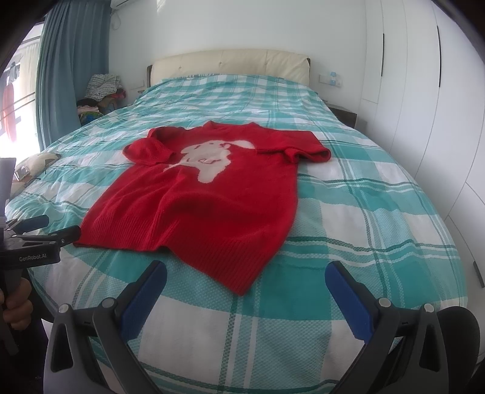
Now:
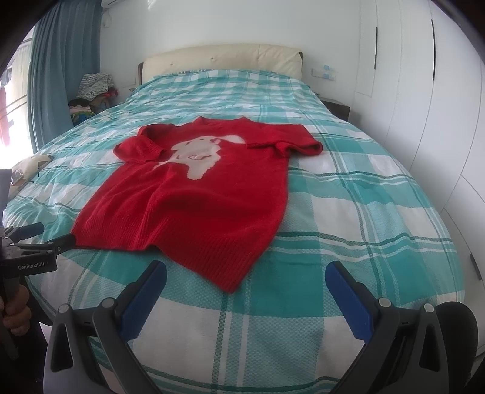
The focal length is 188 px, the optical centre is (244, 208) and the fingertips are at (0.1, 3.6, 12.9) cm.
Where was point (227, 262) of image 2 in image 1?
[238, 265]
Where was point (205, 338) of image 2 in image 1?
[212, 339]
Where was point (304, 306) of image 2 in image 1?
[311, 309]
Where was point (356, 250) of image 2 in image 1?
[363, 255]
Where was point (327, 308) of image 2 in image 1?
[334, 311]
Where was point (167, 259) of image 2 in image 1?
[177, 261]
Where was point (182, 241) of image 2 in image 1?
[193, 243]
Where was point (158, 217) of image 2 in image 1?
[168, 219]
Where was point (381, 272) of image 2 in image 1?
[387, 277]
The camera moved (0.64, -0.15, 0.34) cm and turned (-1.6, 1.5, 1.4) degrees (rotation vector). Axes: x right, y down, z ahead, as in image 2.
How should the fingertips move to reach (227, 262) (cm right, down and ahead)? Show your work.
In image 1: (238, 265)
Lens distortion: small
Corrected for the turn = (238, 265) rotated by (1.6, -1.5, -1.4) degrees = (234, 260)
Parallax in x = 234 - 227 = 7 px, too small to triangulate
Estimated depth: about 17.2 cm
Right of the camera: about -1.6 cm
Down from the camera: about 5.1 cm
From the fingertips = (right, down, depth) - fingertips = (-1.6, 5.1, 17.2) - (0.1, 3.6, 12.9) = (-1.7, 1.5, 4.3) cm
Between the fingers? no
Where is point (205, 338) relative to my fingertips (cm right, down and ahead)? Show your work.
In image 1: (212, 339)
Lens distortion: too large to triangulate
Estimated depth: about 13.5 cm
Right of the camera: about -3.5 cm
Down from the camera: about 11.6 cm
From the fingertips = (right, down, depth) - fingertips = (-3.5, 11.6, 13.5) - (0.1, 3.6, 12.9) = (-3.6, 8.0, 0.6) cm
Between the fingers? no
